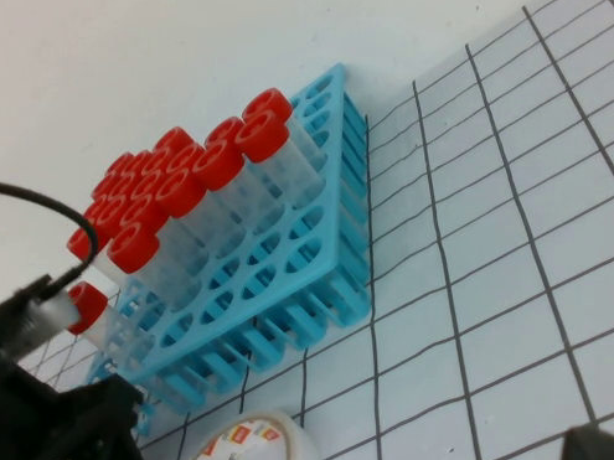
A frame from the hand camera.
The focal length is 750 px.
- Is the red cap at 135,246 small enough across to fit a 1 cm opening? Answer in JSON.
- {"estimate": false}
